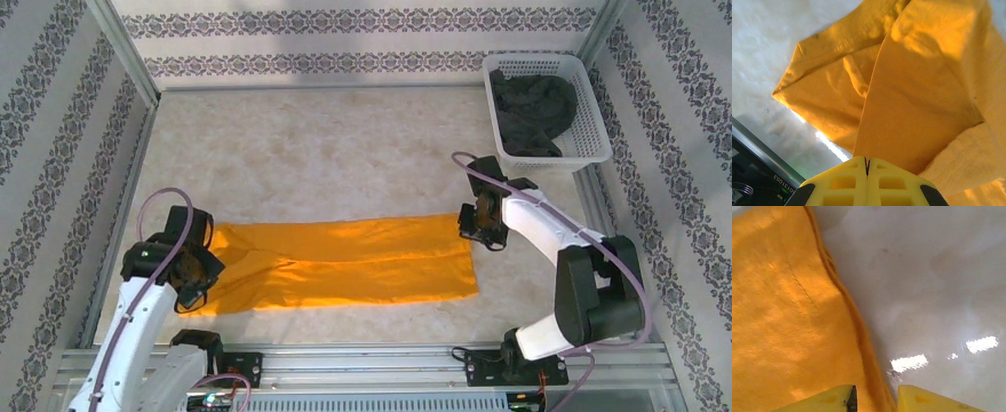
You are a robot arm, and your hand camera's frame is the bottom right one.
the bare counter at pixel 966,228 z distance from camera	0.110 meters.
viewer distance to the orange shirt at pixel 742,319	0.128 meters.
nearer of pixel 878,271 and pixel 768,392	Pixel 878,271.
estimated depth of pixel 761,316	0.126 meters.
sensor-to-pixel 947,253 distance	0.113 meters.
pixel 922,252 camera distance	0.114 meters.
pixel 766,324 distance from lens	0.126 meters.
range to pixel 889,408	0.129 meters.
